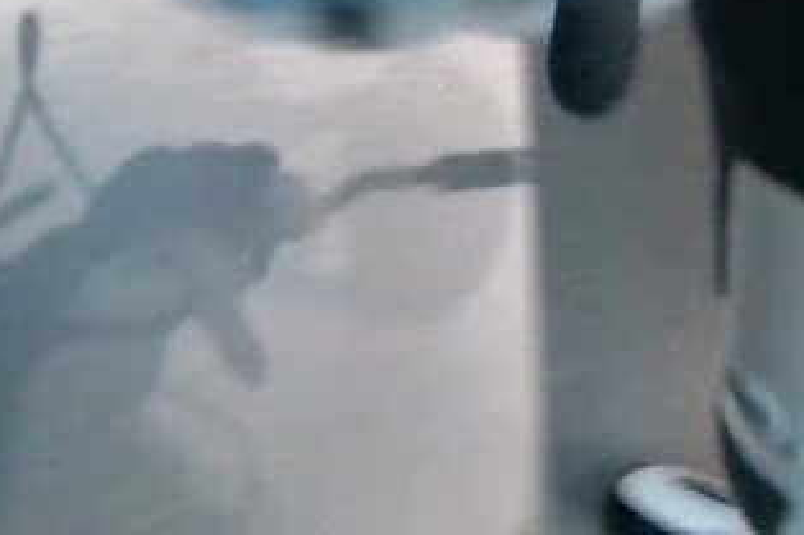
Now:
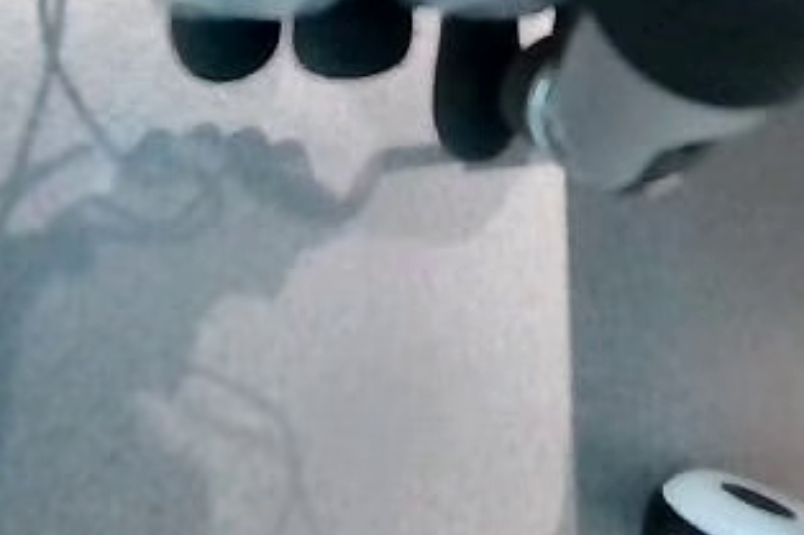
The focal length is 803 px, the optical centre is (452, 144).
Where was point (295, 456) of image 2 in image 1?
[282, 456]
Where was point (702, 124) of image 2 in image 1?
moved
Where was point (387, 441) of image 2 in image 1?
[367, 441]
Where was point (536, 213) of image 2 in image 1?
[508, 228]
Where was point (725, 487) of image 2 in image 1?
[680, 479]
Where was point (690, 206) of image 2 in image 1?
[646, 219]
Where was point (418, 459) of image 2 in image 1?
[396, 457]
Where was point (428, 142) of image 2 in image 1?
[407, 161]
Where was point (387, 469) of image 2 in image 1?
[367, 467]
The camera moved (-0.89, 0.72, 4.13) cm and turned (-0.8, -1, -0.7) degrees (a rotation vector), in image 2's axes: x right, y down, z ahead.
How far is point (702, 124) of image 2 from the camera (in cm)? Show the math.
Match in image 1: it moved, so can't triangulate
Depth ≈ 12.7 cm
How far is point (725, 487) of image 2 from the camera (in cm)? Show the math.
Match in image 1: (680, 479)
Lens distortion: small
Without the rotation = (680, 479) rotated by (0.8, 1, 0.7) degrees = (690, 470)
Disparity in x = 690 - 725 = -35 px
Pixels from centre = 690 - 452 = 238 px
Depth = (focal length · move right - pixels from centre · move ahead) / disparity = (803 · (-0.89) - 238 · 4.13) / (-35) = (-714.67 - 982.94) / (-35) = -1697.61 / (-35) = 48.5 cm
